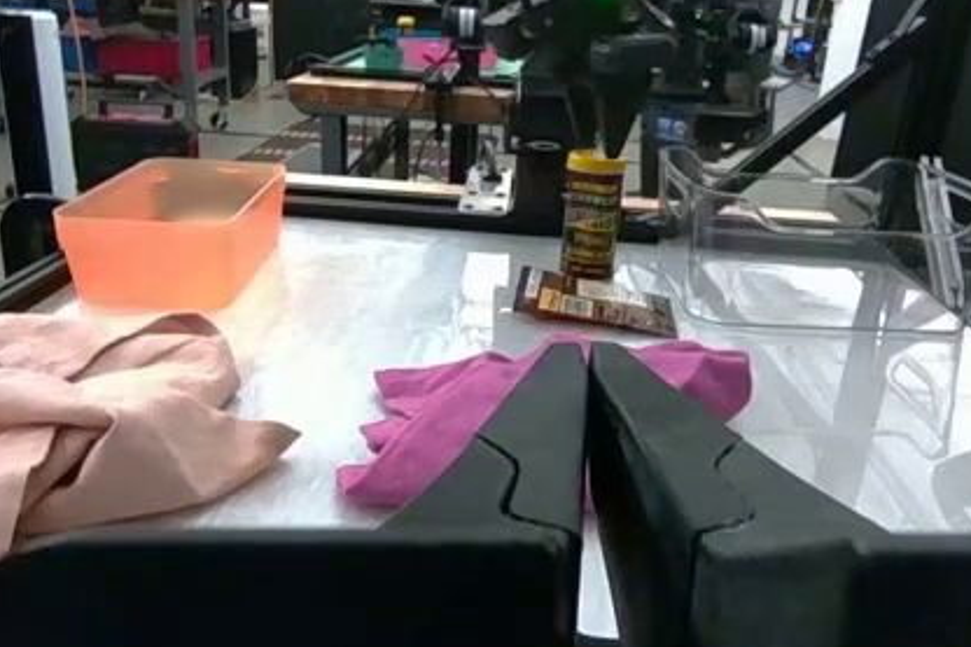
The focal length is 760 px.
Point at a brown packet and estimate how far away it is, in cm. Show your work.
Pixel: (554, 297)
Endpoints: (516, 288), (676, 320)
Size in the image = √((676 − 516)² + (320 − 288)²) = 163 px
True size ≈ 12.6 cm
Depth = focal length × true size / size in the image = 760 × 12.6 / 163 = 58.7 cm
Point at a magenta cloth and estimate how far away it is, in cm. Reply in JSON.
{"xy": [439, 398], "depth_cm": 38.9}
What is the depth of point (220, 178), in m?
0.673
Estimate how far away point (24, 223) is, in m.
0.629
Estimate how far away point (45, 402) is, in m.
0.327
